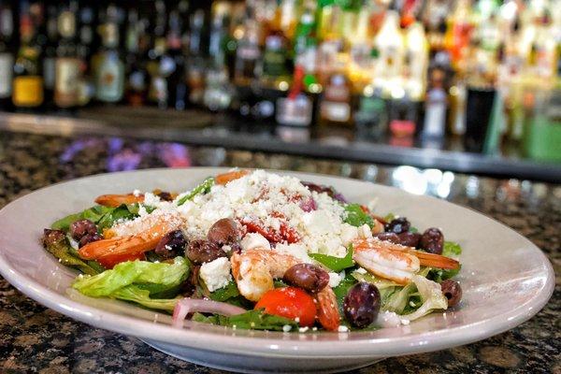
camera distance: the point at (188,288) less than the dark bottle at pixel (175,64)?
yes
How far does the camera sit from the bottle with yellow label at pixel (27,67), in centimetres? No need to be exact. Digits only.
319
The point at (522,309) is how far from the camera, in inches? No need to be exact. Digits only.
52
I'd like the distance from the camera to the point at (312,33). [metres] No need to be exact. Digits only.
3.20
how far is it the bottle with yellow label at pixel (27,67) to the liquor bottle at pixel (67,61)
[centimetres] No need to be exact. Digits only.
13
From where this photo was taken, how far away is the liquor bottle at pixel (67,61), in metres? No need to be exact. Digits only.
3.14
